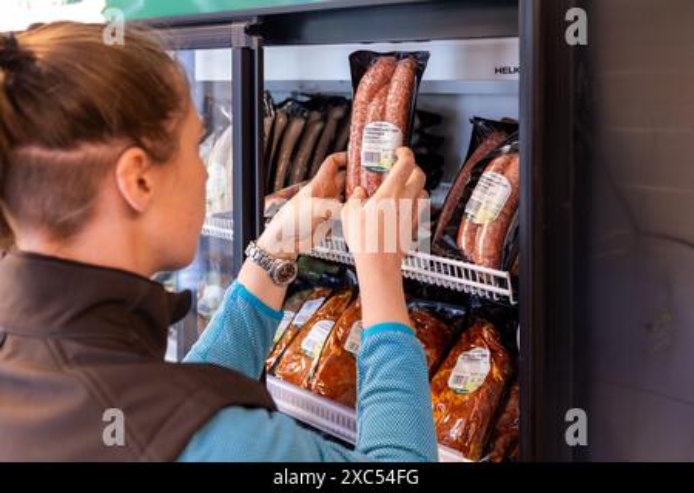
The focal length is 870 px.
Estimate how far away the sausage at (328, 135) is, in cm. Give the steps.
Edges: (336, 105), (311, 176)
Physical size ≈ 16.5 cm
Size in the image = √((336 − 311)² + (176 − 105)²) = 75 px
Depth = focal length × physical size / size in the image = 870 × 16.5 / 75 = 191.4 cm
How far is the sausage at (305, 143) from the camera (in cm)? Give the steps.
Edges: (318, 111), (294, 184)
Physical size ≈ 16.7 cm
Size in the image = √((318 − 294)² + (184 − 111)²) = 77 px
Depth = focal length × physical size / size in the image = 870 × 16.7 / 77 = 188.7 cm
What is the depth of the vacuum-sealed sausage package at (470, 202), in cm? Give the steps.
Edges: (502, 118), (468, 261)
Physical size ≈ 26.2 cm
Size in the image = √((502 − 468)² + (261 − 118)²) = 147 px
Depth = focal length × physical size / size in the image = 870 × 26.2 / 147 = 155.1 cm
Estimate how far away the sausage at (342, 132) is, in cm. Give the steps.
Edges: (349, 115), (338, 151)
Physical size ≈ 8.4 cm
Size in the image = √((349 − 338)² + (151 − 115)²) = 38 px
Depth = focal length × physical size / size in the image = 870 × 8.4 / 38 = 192.3 cm
